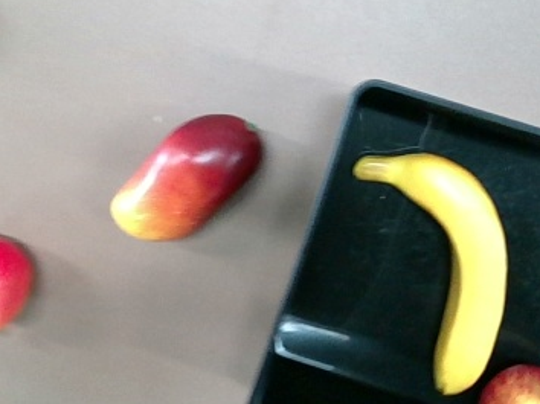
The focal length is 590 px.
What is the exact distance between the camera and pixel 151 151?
0.42 meters

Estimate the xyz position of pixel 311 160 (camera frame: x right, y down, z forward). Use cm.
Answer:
(3.0, -3.1, 44.5)

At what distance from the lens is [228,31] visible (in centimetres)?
42.5

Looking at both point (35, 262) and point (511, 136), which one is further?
point (35, 262)

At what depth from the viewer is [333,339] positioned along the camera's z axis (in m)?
0.48

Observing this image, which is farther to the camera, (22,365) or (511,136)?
(22,365)

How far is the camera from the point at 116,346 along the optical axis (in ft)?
1.61

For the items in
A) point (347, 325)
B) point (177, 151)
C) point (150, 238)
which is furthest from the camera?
point (347, 325)

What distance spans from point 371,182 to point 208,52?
0.15 metres

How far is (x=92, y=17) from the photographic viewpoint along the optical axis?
0.43 meters

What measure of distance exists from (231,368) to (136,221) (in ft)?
0.52

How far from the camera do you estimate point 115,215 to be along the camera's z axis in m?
0.42

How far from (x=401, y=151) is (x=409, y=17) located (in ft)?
0.31

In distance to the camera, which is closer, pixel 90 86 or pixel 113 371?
pixel 90 86

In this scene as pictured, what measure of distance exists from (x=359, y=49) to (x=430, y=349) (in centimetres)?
23.8

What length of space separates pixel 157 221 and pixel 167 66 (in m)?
0.12

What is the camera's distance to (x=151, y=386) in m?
0.50

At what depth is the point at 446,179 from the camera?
1.333ft

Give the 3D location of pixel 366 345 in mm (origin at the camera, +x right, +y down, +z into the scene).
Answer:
(76, 114, 475)

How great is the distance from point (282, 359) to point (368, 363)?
6.8cm

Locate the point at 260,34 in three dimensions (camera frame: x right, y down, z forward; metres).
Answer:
(-0.008, -0.120, 0.424)

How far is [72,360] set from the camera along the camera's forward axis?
19.59 inches

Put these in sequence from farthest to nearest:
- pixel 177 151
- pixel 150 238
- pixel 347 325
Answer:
pixel 347 325 > pixel 150 238 > pixel 177 151
